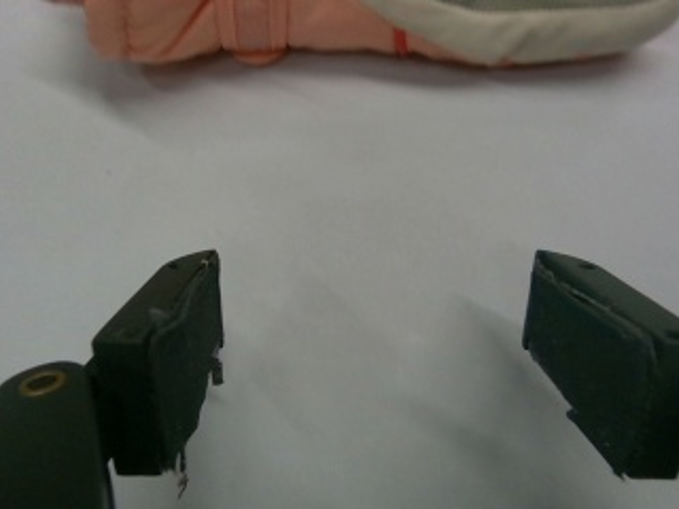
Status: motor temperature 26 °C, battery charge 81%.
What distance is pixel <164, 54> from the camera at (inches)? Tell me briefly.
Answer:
About 6.2 in.
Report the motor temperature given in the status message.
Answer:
26 °C
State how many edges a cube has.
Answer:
A cube has 12 edges.
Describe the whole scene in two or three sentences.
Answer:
A pale, mostly empty surface fills most of the view, with soft shadows on it. A dark, worn gripper finger reaches in from each side, and nothing is held between them. Along the top edge lies part of a salmon-coloured fabric item with a strap-like band and a cream border around a grey area.
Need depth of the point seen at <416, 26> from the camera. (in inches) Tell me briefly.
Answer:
It's roughly 6.0 in from the lens.
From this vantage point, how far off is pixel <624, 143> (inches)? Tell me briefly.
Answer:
I'd estimate 6.2 in.
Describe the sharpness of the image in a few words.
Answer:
Somewhat soft and slightly grainy.
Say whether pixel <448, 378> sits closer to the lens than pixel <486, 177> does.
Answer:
yes
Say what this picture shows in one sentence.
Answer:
Two dark gripper fingers are held open over a plain pale surface, with a padded orange-pink fabric item trimmed in off-white at the top edge.
